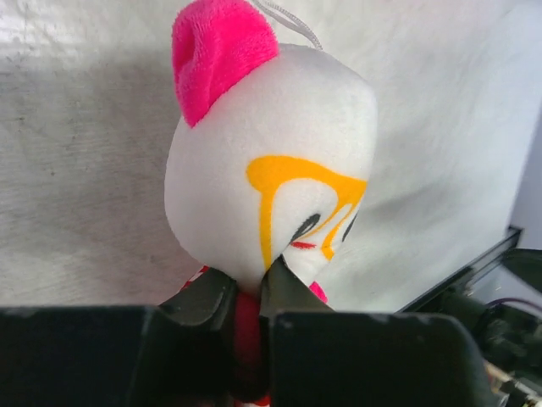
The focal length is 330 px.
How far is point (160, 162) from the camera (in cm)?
18.4
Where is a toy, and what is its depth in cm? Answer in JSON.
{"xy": [269, 160], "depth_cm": 9.4}
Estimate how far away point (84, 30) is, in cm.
14.5
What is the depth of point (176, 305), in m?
0.075
